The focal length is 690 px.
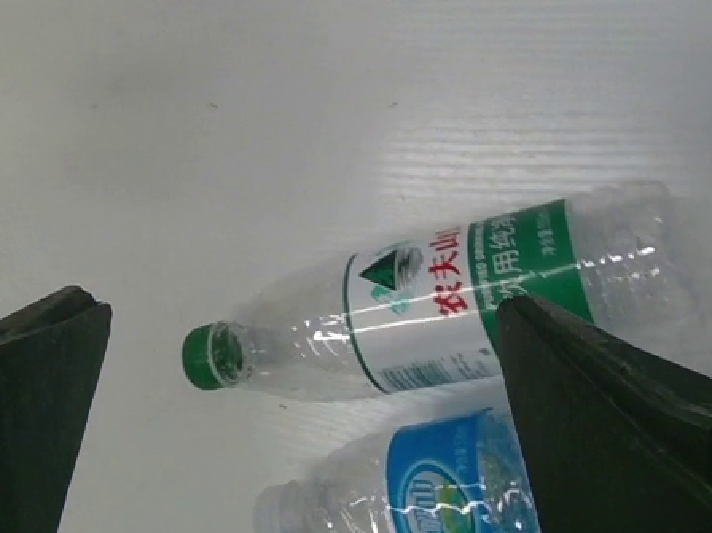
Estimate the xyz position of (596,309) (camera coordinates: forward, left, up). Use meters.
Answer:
(0.244, -0.082, -0.014)

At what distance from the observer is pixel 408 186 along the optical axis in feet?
1.093

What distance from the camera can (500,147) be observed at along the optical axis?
1.037ft

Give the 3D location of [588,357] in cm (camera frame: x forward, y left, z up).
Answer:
(10.9, -3.5, -1.4)

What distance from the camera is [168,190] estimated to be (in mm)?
391

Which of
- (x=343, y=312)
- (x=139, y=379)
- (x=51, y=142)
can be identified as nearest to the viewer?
(x=343, y=312)

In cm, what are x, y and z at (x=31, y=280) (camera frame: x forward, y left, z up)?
(43.5, 21.2, -0.9)

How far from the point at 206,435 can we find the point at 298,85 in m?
0.198

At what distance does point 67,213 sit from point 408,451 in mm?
269

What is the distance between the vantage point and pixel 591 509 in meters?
0.108

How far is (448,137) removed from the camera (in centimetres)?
32.5

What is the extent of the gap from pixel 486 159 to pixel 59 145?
10.79 inches

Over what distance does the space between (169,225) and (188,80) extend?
0.277ft

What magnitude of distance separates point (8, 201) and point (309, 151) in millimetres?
229

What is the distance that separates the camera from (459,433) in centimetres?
27.7

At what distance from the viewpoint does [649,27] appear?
0.955 feet

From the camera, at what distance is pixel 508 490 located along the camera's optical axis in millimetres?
266

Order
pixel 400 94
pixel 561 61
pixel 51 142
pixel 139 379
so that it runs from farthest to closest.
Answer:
pixel 51 142
pixel 139 379
pixel 400 94
pixel 561 61

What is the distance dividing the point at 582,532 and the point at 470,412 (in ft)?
0.602

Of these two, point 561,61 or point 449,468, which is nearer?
point 449,468

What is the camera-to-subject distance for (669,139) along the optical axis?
0.948ft
